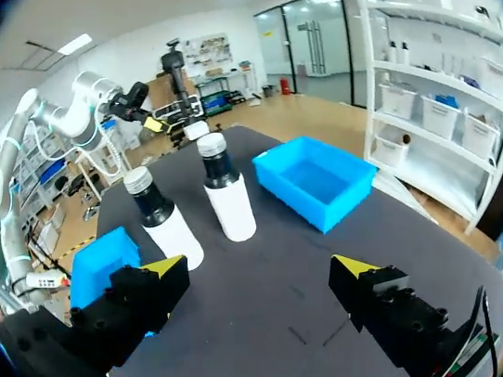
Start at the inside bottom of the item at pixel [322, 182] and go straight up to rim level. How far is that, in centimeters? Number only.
7
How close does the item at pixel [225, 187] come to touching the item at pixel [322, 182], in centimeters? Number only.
7
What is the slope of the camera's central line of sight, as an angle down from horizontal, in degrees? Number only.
37
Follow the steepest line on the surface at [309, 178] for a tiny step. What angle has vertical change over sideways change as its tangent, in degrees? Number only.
2
